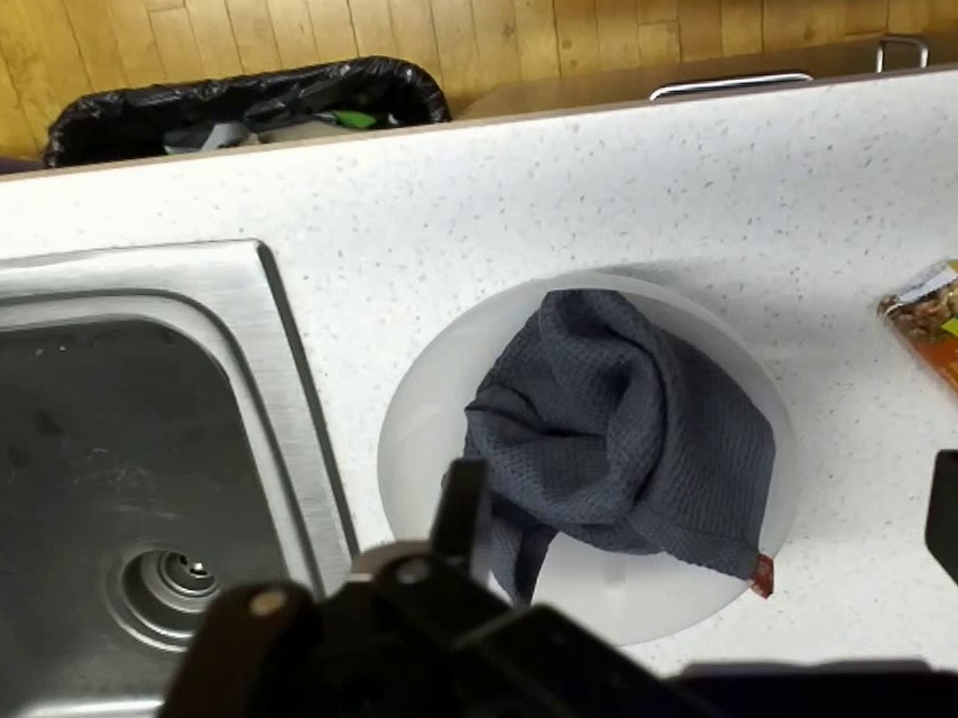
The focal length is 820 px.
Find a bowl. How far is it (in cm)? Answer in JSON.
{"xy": [605, 596], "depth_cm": 47.7}
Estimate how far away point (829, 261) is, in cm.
42.6
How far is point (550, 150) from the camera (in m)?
0.41
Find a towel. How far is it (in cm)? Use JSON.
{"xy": [638, 438], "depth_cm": 37.0}
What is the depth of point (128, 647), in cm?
68.3
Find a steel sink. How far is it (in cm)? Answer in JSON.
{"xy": [56, 449], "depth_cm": 59.6}
